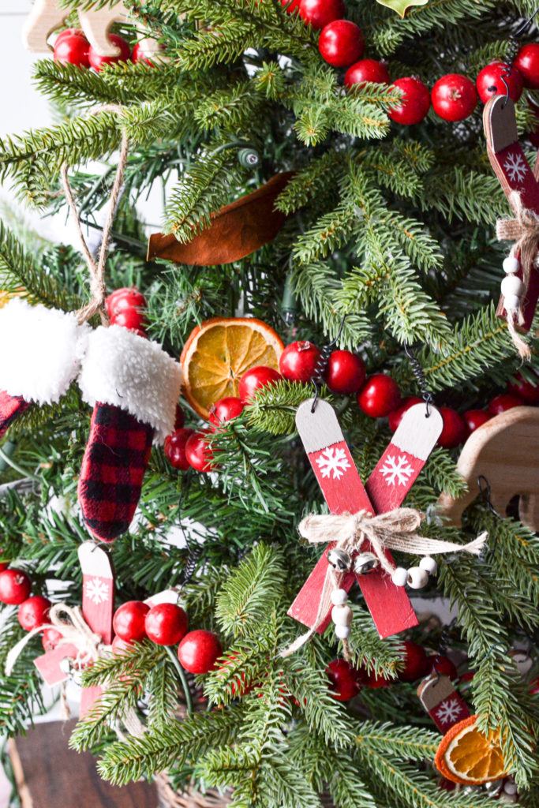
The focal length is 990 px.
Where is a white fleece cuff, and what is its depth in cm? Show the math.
Location: (132, 377)
Endpoints: (88, 338), (174, 416)
Span in the image = sqrt((174 - 88)^2 + (416 - 338)^2) = 116 px
Real span ≈ 6.4 cm
Depth = focal length * real span / span in the image = 990 * 6.4 / 116 = 54.6 cm
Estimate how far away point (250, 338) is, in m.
0.592
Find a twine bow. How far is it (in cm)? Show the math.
Location: (379, 543)
Endpoints: (280, 652), (485, 533)
Span in the image = sqrt((485 - 280)^2 + (652 - 533)^2) = 237 px
Real span ≈ 12.4 cm
Depth = focal length * real span / span in the image = 990 * 12.4 / 237 = 51.8 cm
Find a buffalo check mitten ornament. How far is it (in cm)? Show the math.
Location: (122, 423)
Endpoints: (106, 540), (135, 334)
Span in the image = sqrt((135 - 106)^2 + (540 - 334)^2) = 208 px
Real span ≈ 11.6 cm
Depth = focal length * real span / span in the image = 990 * 11.6 / 208 = 55.2 cm
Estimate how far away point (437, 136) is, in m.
0.623
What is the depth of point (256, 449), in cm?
56.8
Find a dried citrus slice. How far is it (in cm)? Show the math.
Location: (225, 358)
Endpoints: (183, 391), (267, 325)
Span in the image = sqrt((267 - 183)^2 + (391 - 325)^2) = 107 px
Real span ≈ 6.4 cm
Depth = focal length * real span / span in the image = 990 * 6.4 / 107 = 59.2 cm
